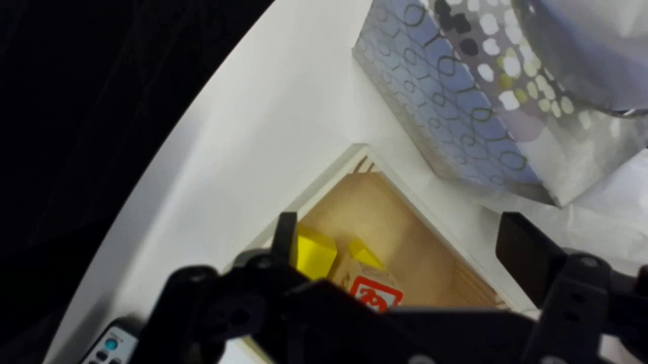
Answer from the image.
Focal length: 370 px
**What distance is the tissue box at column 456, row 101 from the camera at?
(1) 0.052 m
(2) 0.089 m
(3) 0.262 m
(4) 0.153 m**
4

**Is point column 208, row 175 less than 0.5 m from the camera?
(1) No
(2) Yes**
2

